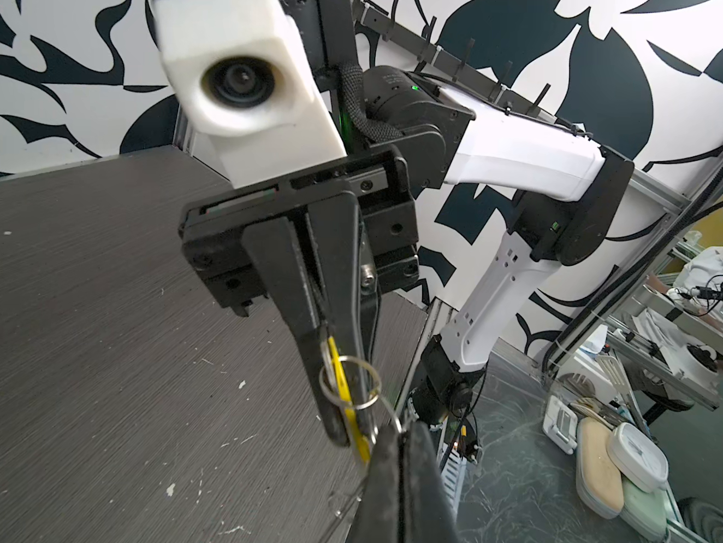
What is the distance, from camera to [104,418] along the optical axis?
1.491ft

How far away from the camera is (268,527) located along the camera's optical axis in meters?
0.436

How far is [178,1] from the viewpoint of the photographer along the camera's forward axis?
8.7 centimetres

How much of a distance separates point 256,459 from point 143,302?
0.898ft

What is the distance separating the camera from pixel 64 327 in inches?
20.02

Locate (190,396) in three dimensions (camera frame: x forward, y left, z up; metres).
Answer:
(0.505, 0.211, -0.145)

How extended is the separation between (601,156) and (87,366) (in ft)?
2.004

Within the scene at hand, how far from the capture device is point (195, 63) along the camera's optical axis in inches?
3.52

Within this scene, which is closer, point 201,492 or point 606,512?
point 201,492

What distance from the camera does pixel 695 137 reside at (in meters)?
0.561

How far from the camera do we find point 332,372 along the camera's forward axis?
4.73 inches

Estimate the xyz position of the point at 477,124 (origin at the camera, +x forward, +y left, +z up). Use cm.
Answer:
(25.5, -8.7, 10.2)

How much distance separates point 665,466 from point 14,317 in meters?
0.999

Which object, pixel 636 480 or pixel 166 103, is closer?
pixel 636 480

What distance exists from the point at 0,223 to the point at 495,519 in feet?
2.660

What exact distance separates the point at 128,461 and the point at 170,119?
2.399 feet

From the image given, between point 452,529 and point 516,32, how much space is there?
74.5cm

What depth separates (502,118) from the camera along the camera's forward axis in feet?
0.895

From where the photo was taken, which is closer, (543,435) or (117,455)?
(117,455)

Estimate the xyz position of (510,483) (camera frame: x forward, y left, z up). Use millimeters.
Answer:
(583, -240, -310)

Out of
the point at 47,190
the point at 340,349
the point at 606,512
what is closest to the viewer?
the point at 340,349

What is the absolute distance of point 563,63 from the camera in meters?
0.592

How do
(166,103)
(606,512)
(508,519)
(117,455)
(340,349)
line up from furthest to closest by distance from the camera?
1. (166,103)
2. (606,512)
3. (508,519)
4. (117,455)
5. (340,349)
